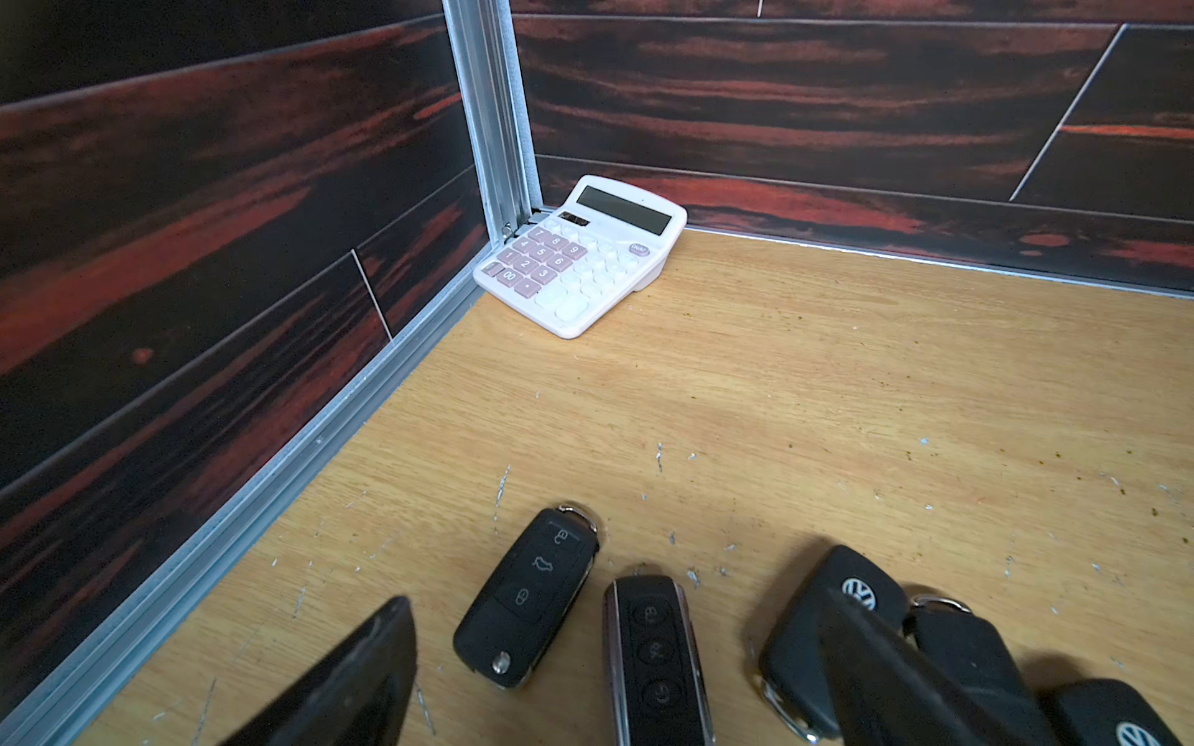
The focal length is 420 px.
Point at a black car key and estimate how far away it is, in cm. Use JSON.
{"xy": [516, 615], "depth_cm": 16.5}
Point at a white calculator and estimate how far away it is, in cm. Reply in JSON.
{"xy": [594, 250], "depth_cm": 34.5}
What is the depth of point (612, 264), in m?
0.331
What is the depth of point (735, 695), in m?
0.159
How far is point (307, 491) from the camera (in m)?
0.228
